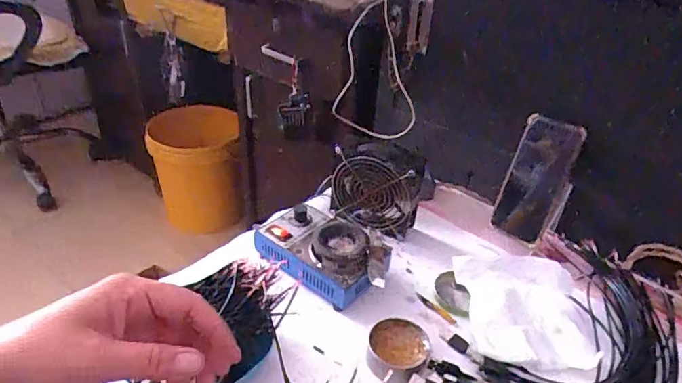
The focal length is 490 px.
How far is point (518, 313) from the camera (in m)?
0.555
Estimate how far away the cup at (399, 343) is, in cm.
51.9
